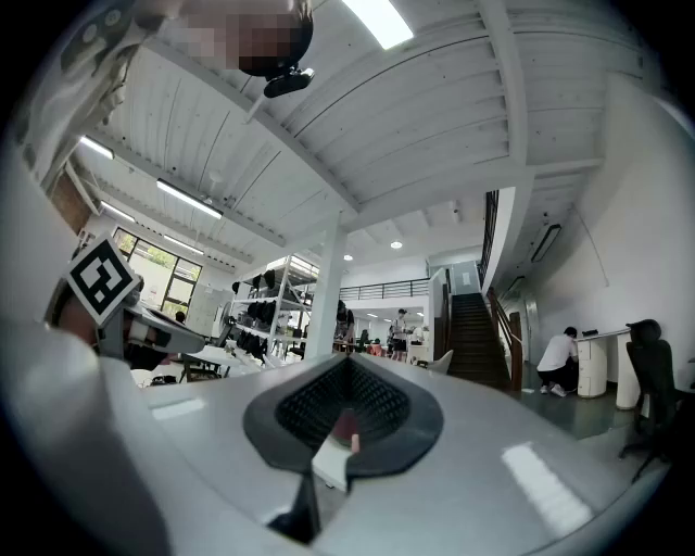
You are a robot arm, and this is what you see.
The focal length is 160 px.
<question>Compare the depth of point x=270, y=241 and point x=255, y=315; which is closer to the camera? Return JSON.</question>
<answer>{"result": "point x=255, y=315"}</answer>
<question>What's the camera's distance to point x=314, y=216 in m? Return JSON.</question>
<answer>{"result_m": 2.55}</answer>
<question>What margin of depth does point x=325, y=198 have over point x=358, y=126 in m? Return JSON.</question>
<answer>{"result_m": 0.94}</answer>
<question>How long would a straight line from point x=358, y=126 to point x=270, y=241 be in m? Return JSON.</question>
<answer>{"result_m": 2.59}</answer>
<question>Estimate the real-world distance between point x=325, y=198 and point x=314, y=216. Use m. Return JSON.</question>
<answer>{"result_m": 0.48}</answer>
<question>What's the distance from my viewpoint to point x=294, y=144 in m? Return JSON.</question>
<answer>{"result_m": 1.33}</answer>
<question>Measure point x=294, y=144 to point x=255, y=315, straight line. Use m. Return JSON.</question>
<answer>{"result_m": 1.93}</answer>
